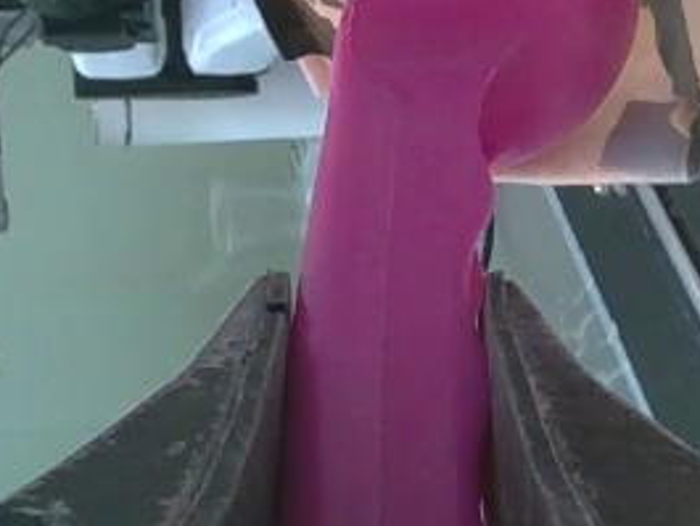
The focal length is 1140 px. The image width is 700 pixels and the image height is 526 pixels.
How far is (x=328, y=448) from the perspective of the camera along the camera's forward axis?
0.120 m

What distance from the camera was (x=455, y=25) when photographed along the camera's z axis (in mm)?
158

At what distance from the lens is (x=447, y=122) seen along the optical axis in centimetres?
14.7

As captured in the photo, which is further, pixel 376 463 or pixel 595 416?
pixel 376 463

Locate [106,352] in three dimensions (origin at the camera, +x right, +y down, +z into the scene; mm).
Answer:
(-223, 81, 1072)

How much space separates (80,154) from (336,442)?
0.933 meters

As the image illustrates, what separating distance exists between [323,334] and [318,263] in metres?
0.011

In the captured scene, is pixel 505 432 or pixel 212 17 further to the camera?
pixel 212 17

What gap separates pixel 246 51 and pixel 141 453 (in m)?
0.624

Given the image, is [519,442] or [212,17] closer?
[519,442]

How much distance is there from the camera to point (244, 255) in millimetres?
1082

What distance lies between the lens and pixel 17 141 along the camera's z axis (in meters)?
0.996

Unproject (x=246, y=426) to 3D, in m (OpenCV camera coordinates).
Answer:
(-0.008, 0.013, 0.097)

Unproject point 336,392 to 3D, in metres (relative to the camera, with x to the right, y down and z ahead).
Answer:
(-0.001, 0.014, 0.123)

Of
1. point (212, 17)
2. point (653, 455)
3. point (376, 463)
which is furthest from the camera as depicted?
point (212, 17)

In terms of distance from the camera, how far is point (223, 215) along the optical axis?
3.510 feet

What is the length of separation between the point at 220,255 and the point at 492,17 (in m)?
0.928

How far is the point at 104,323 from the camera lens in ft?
3.492

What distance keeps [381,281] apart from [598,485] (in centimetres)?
5.2

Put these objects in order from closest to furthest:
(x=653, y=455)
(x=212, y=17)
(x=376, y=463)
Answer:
(x=653, y=455) < (x=376, y=463) < (x=212, y=17)

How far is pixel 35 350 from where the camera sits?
105.3 cm

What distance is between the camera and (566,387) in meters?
0.104

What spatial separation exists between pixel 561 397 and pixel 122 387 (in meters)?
1.015
